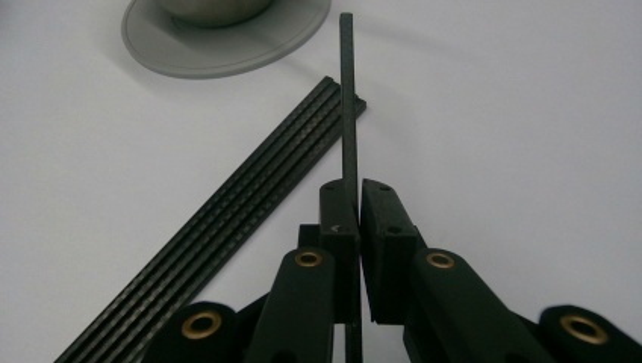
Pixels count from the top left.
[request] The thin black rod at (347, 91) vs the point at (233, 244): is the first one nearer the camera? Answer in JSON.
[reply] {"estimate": true}
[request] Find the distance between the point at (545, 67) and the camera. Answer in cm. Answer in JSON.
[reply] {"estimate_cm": 19.5}
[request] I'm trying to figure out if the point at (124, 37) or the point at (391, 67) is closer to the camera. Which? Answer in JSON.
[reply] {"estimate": "point at (391, 67)"}
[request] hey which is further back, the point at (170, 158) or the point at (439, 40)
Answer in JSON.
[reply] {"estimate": "point at (439, 40)"}
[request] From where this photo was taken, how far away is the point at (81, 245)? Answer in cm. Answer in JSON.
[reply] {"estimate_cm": 16.2}
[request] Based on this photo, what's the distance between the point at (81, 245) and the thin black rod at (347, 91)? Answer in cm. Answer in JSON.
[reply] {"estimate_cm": 14.9}
